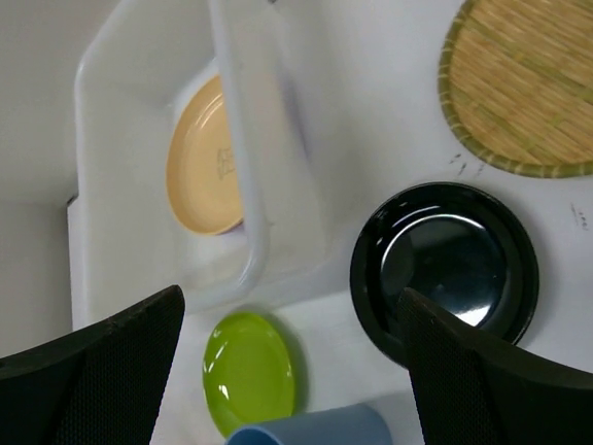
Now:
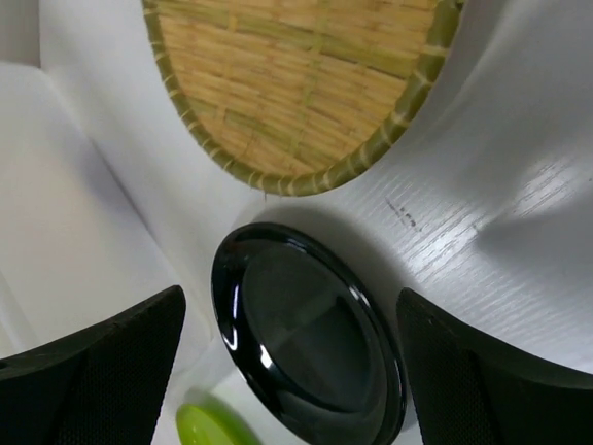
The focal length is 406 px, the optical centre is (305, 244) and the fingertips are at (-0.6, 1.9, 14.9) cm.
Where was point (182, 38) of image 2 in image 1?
[471, 48]
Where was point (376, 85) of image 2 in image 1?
out of view
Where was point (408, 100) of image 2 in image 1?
out of view
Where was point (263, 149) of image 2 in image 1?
[499, 139]
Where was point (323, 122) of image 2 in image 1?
[563, 138]
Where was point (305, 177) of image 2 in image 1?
[533, 165]
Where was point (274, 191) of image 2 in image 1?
[499, 166]
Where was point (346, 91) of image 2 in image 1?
out of view
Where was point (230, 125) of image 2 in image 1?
[478, 114]
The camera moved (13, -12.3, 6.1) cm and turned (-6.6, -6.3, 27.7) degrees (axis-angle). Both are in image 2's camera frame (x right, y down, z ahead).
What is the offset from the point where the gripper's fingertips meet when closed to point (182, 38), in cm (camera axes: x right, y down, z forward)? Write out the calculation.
Same point in image 1: (471, 48)
Lens distortion: small
Corrected for the turn = (471, 48) rotated by (6.6, 6.3, -27.7) degrees = (401, -96)
Shift in x = 401 − 182 = 219 px
Pixels from centre = 401 − 305 = 96 px
Depth = (focal length × move right − pixels from centre × move ahead) ÷ shift = (406 × 13 − 96 × 6.1) ÷ 219 = (5278 − 585.6) ÷ 219 = 4692.4 ÷ 219 = 21.4 cm
Right of the camera ≈ -6.6 cm
Down from the camera ≈ -11.0 cm
From the fingertips = (right, down, depth) − fingertips = (-6.6, -11.0, 21.4) − (-0.6, 1.9, 14.9) = (-6.0, -12.9, 6.5) cm
If I closed now, would that point be between the fingertips? no
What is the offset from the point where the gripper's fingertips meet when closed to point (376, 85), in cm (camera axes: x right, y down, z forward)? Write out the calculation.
Same point in image 1: out of view, so can't triangulate
Estimated depth ≈ 14.8 cm
Right of the camera = (x − centre x) × depth ÷ focal length = (376 − 305) × 14.8 ÷ 406 = 2.6 cm
Down from the camera = (y − centre y) × depth ÷ focal length = (85 − 244) × 14.8 ÷ 406 = -5.8 cm
From the fingertips = (right, down, depth) − fingertips = (2.6, -5.8, 14.8) − (-0.6, 1.9, 14.9) = (3.2, -7.7, -0.1) cm
If I closed now, would that point be between the fingertips? no
